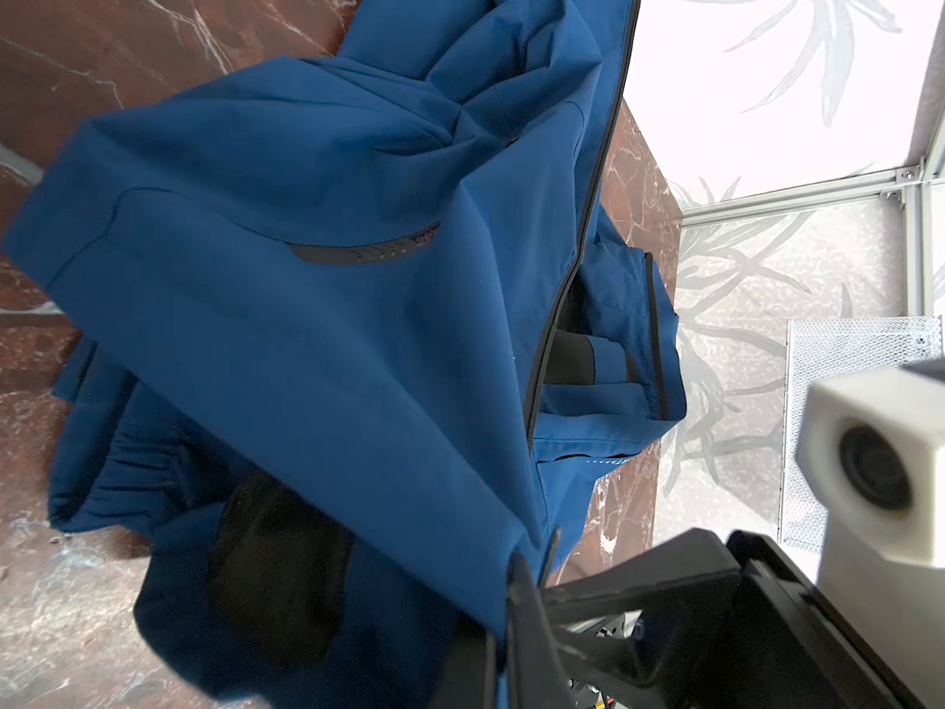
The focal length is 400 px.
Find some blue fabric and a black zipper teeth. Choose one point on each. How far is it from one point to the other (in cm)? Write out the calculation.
Blue fabric: at (413, 156), depth ≈ 22.8 cm
Black zipper teeth: at (649, 267), depth ≈ 43.3 cm
Offset across the image ≈ 21.7 cm
Depth offset = 43.3 − 22.8 = 20.5 cm
Straight-line distance = √(offset across the image² + depth offset²) = √(21.7² + 20.5²) = 29.9 cm
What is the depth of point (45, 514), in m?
0.16
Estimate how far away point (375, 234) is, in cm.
20.3
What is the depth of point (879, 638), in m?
0.11
